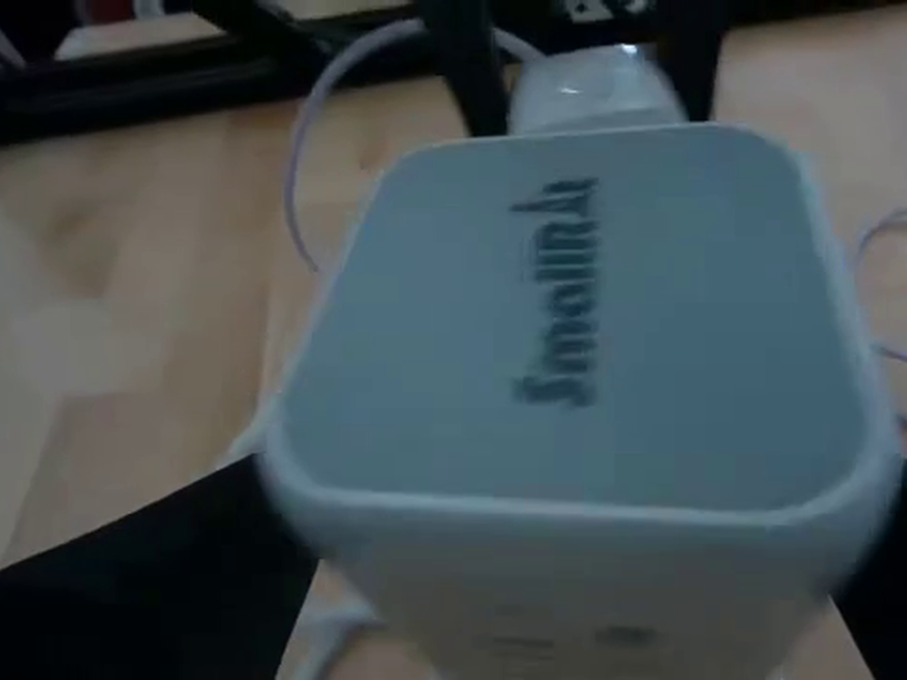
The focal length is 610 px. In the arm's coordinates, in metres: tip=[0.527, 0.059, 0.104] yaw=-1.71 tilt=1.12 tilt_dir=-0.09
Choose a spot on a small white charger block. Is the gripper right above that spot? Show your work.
Small white charger block: at (582, 454)
Going straight down, the gripper lands at: (558, 445)
Offset right in the picture ≈ 0.002 m
Offset up in the picture ≈ -0.027 m
Picture right, in the arm's axes = (cos(yaw), sin(yaw)) = (cos(-1.71), sin(-1.71)) = (-0.139, -0.990)
Picture up, in the arm's axes = (-sin(yaw), cos(yaw)) = (0.990, -0.139)
Move = offset right · picture right + offset up · picture up = 0.002 · (-0.139, -0.990) + (-0.027) · (0.990, -0.139) = (-0.027, 0.002) m
New position = tip + move = (0.527, 0.059) + (-0.027, 0.002) = (0.500, 0.061) m
Length of the move = √((-0.027)² + 0.002²) = 0.027 m
Lined up (within 0.02 m)? 0.027 ≥ 0.02, so no
